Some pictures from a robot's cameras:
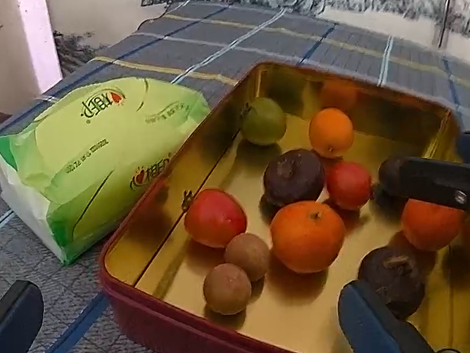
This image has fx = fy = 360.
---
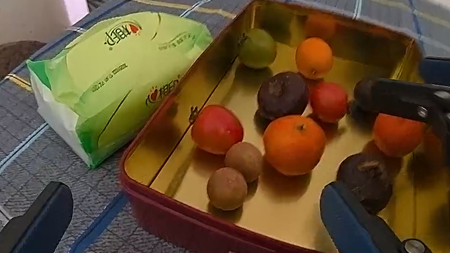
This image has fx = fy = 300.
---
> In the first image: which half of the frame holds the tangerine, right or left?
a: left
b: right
b
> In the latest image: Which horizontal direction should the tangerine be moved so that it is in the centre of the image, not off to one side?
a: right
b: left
b
